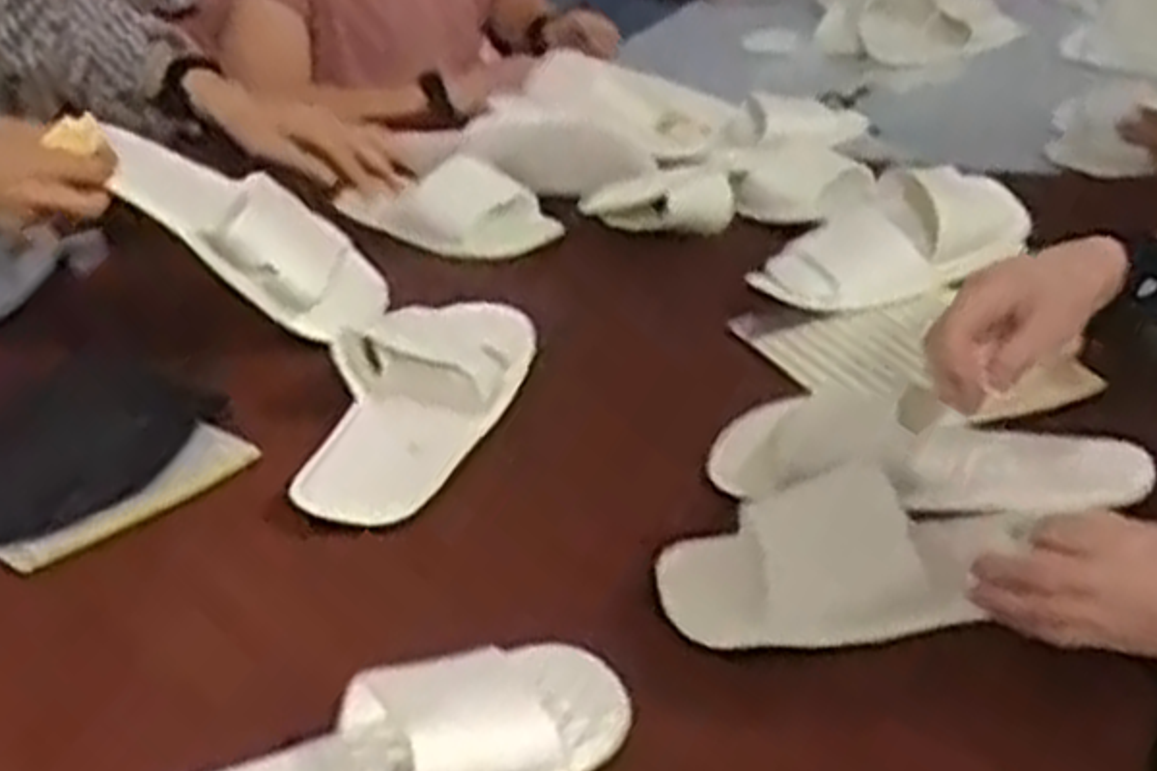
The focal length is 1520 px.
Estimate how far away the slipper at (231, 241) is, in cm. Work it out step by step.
Edge pixels: (104, 125), (363, 330)
True span parallel to the image plane: about 25.9 cm
Span in the image = sqrt((363 - 104)^2 + (330 - 125)^2) = 330 px
Depth = focal length * true span / span in the image = 1520 * 25.9 / 330 = 119.3 cm
